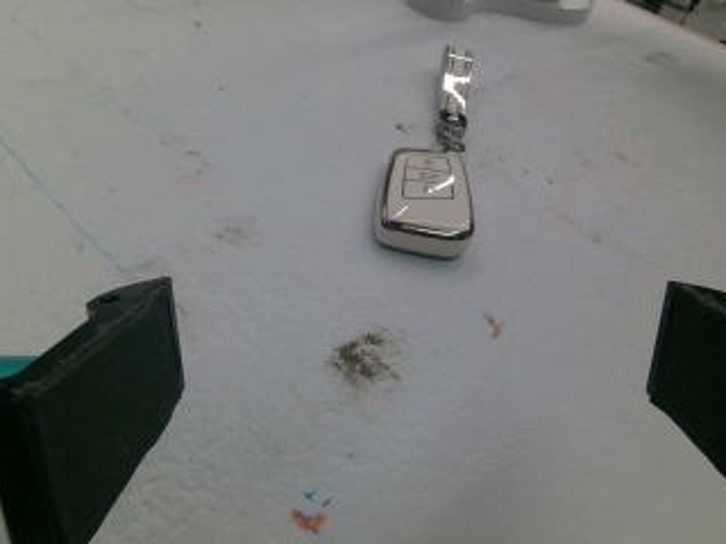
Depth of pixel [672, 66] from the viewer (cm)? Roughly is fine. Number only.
47
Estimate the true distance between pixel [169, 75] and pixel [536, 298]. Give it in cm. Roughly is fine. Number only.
22
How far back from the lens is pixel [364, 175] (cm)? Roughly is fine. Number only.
24
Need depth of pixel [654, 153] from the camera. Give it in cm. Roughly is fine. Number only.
32
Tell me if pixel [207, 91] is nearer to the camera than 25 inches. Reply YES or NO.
YES
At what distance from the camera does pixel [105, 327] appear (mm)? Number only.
70
